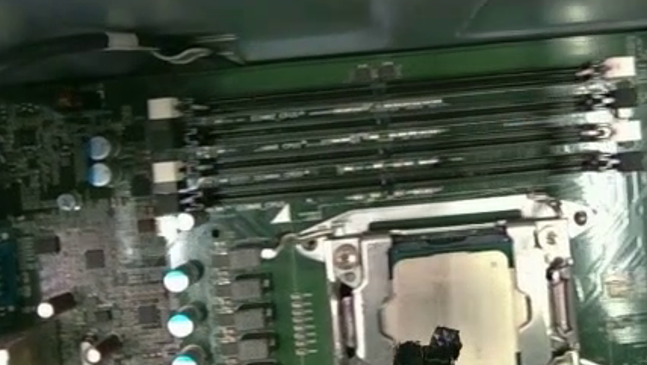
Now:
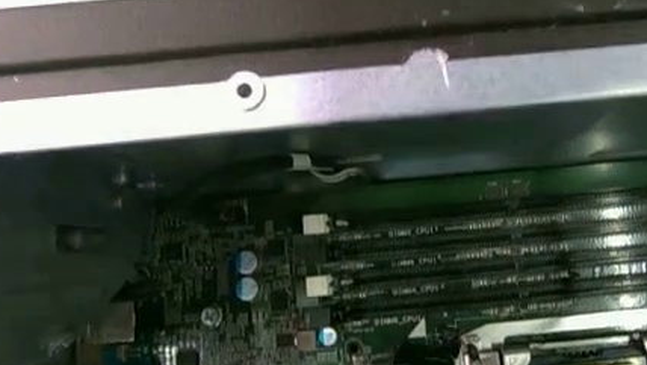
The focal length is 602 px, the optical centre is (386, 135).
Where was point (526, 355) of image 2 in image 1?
[388, 240]
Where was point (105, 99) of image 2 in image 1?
out of view
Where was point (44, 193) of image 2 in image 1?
out of view
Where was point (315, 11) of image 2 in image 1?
moved
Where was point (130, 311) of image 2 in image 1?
out of view
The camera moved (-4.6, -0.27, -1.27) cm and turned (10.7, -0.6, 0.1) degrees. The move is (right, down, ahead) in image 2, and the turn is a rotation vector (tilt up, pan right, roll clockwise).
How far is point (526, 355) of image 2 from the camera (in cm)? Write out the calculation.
Same point in image 1: (388, 240)
Lens distortion: small
Without the rotation = (388, 240) rotated by (-10.7, 0.6, -0.1) degrees = (395, 361)
Shift in x = 395 - 526 = -131 px
Pixels from centre = 395 - 386 = 9 px
Depth = (focal length · move right - pixels from centre · move ahead) / shift = (602 · (-4.6) - 9 · (-1.27)) / (-131) = (-2769.2 - (-11.43)) / (-131) = -2757.77 / (-131) = 21.1 cm
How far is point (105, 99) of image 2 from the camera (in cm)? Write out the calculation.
Same point in image 1: out of view, so can't triangulate
Depth ≈ 7.5 cm
